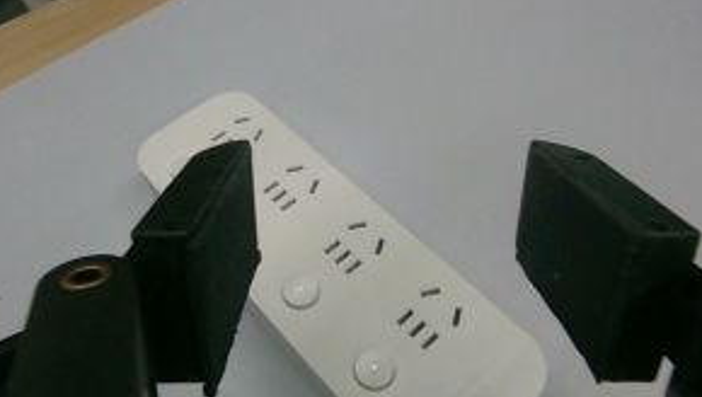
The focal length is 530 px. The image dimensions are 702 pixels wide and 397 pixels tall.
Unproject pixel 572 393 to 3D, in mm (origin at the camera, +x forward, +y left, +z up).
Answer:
(210, -89, -79)

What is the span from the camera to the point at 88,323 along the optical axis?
65 mm

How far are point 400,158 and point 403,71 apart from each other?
2.65 inches

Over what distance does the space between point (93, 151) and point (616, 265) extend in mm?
288

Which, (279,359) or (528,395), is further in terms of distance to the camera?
(279,359)

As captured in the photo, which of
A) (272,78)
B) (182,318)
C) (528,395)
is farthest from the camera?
(272,78)

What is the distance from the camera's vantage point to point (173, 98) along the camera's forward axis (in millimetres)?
318

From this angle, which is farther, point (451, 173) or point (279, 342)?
point (451, 173)

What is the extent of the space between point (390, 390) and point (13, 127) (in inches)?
10.66

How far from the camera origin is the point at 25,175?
0.948ft

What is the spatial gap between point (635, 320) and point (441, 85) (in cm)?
24.8

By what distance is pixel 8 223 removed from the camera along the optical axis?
272 mm

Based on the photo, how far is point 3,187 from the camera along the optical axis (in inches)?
11.20

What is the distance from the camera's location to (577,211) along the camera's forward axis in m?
0.09

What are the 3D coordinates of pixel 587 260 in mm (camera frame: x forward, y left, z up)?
(87, -39, -10)

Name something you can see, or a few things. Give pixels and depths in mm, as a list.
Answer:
- power strip (347, 277): 212 mm

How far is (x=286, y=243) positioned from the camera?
222 mm

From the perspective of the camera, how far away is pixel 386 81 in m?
0.32
